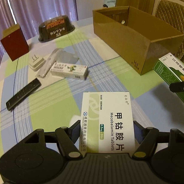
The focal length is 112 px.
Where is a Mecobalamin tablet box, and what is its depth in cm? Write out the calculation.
Pixel: (108, 119)
Endpoints: (80, 122), (133, 123)
Size in the image = √((133 - 80)² + (123 - 122)²) = 53 px
Actual size ≈ 6.7 cm
Depth = focal length · actual size / size in the image = 112 · 6.7 / 53 = 14.2 cm
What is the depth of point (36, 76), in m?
0.34
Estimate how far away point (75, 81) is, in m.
0.33
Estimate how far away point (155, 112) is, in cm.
27.9
